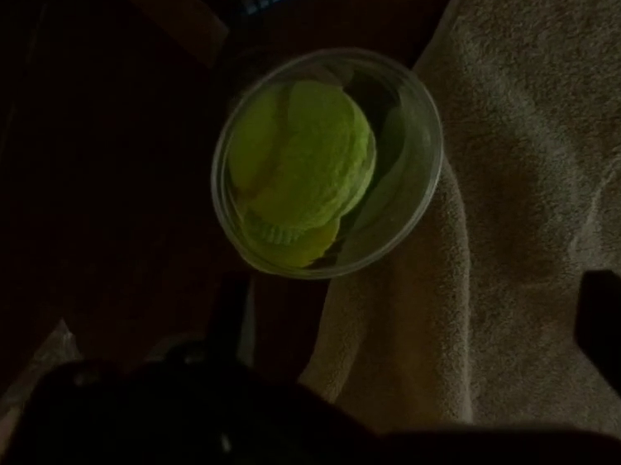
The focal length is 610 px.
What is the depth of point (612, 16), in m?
0.373
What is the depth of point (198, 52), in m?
0.290
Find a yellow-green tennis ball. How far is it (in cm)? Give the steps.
Location: (303, 138)
Opposite edges: (301, 82), (301, 230)
Size in the image = 230 - 82 = 148 px
Real size ≈ 6.0 cm
Distance = focal length * real size / size in the image = 610 * 6.0 / 148 = 24.7 cm
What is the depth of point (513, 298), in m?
0.461
